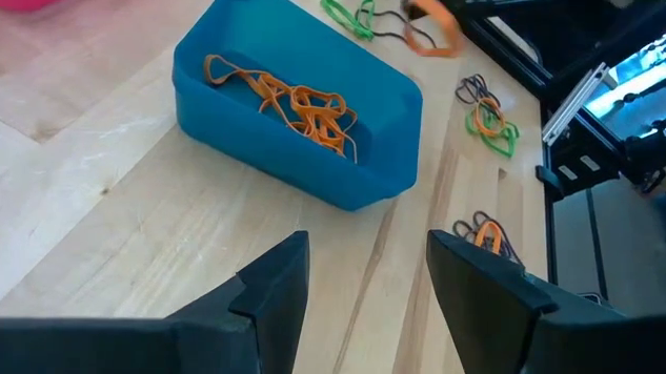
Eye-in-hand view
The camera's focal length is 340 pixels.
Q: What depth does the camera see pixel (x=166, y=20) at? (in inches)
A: 11.5 inches
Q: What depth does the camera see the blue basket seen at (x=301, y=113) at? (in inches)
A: 11.7 inches
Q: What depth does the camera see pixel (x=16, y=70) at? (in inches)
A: 8.6 inches
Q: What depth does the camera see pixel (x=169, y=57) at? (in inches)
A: 11.0 inches
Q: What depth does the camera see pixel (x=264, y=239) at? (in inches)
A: 9.9 inches
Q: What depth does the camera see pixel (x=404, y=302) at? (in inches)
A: 11.3 inches
